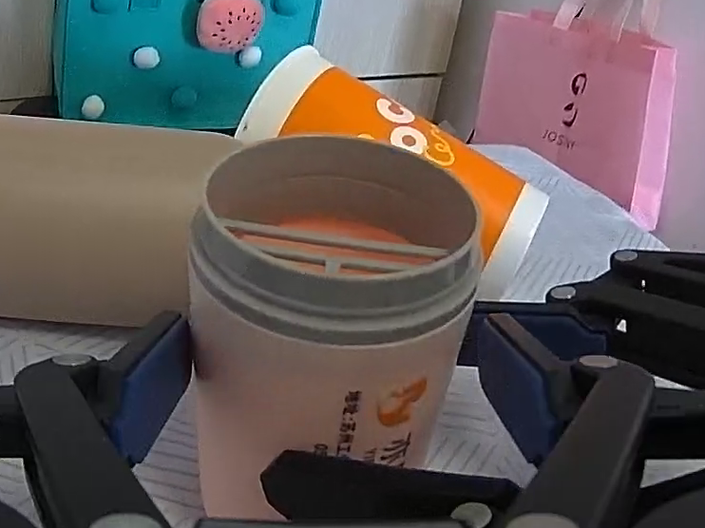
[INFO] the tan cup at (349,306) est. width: 5.3 cm
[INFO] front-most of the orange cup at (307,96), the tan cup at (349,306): The tan cup
